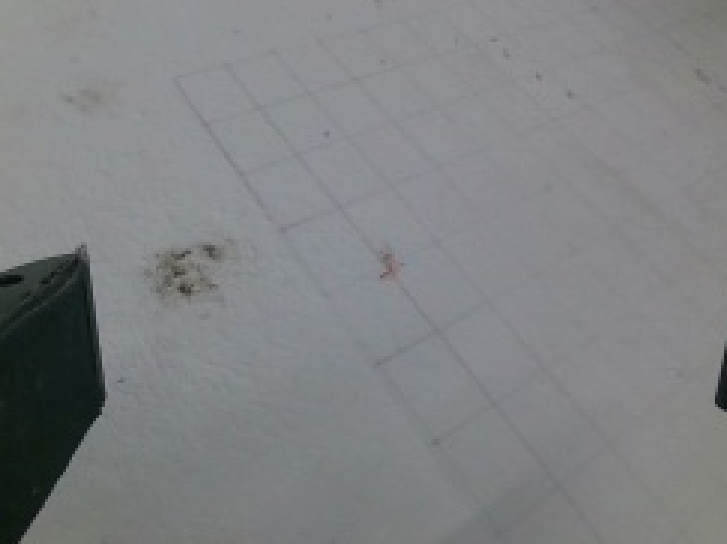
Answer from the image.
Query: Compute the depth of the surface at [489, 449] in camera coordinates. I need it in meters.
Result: 0.165m.
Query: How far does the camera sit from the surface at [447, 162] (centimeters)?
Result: 22.4cm.
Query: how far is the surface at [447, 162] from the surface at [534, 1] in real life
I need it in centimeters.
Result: 13.0cm.
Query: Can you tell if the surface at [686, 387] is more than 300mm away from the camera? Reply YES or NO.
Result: NO.
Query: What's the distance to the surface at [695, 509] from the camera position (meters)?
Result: 0.168m.
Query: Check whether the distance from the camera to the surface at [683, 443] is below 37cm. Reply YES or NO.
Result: YES.
